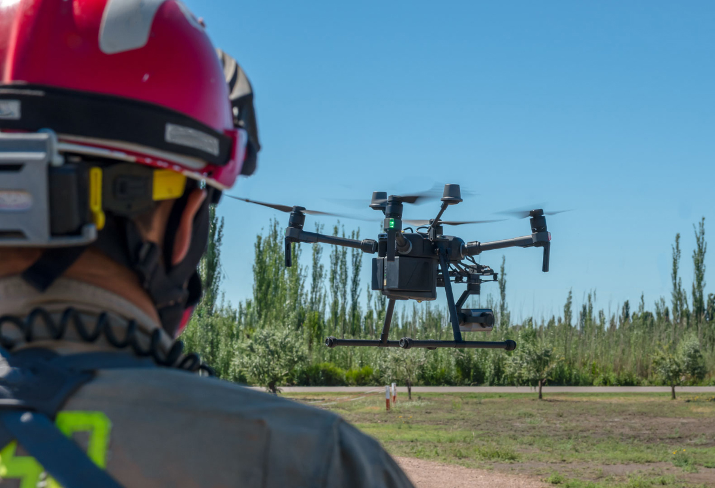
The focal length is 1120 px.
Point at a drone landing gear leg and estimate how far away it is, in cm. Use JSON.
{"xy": [454, 322], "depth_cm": 301.3}
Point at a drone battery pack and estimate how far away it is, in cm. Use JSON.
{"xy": [405, 277], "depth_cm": 300.6}
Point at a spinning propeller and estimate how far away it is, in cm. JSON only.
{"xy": [296, 207], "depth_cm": 310.8}
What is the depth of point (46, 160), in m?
1.288
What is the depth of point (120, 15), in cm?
133.2
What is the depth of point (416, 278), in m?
3.021
